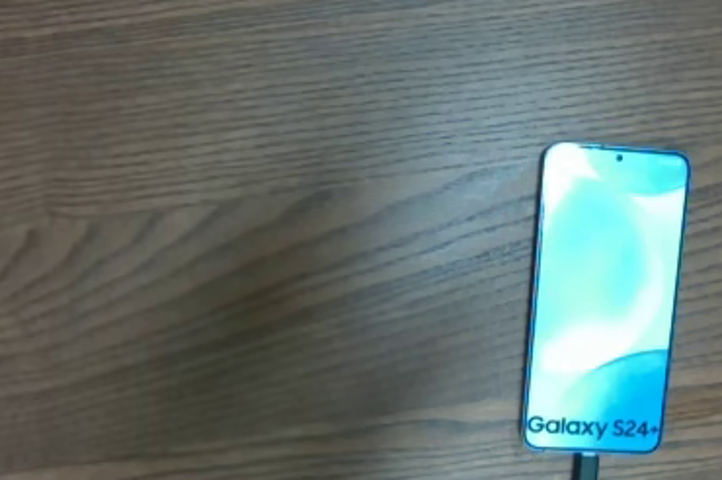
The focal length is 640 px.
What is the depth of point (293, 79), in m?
0.311
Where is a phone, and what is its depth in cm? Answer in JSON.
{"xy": [611, 188], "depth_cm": 31.9}
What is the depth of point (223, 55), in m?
0.307
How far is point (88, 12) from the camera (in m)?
0.301
